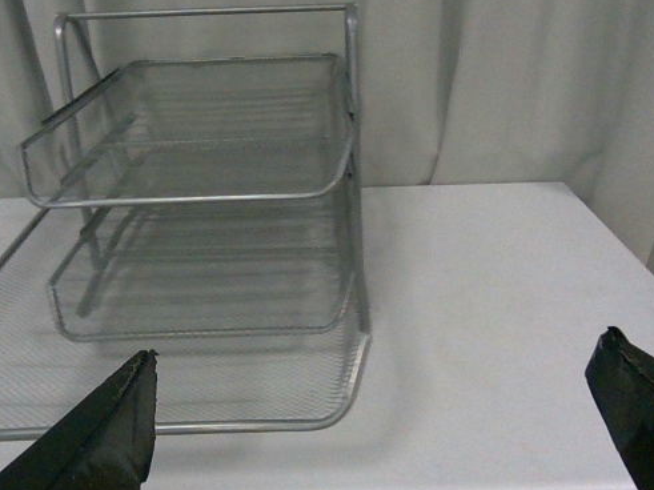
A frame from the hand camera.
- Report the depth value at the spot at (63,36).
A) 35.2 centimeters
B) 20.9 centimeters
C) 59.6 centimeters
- C
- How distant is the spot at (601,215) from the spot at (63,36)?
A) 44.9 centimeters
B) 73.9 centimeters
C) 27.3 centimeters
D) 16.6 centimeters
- B
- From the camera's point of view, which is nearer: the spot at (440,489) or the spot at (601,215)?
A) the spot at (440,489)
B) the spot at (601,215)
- A
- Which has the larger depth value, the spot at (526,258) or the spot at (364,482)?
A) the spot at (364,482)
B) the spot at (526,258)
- B
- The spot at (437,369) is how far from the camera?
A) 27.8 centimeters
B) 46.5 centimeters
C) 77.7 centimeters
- B
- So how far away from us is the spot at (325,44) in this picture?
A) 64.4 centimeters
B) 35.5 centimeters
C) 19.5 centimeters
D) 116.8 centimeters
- A
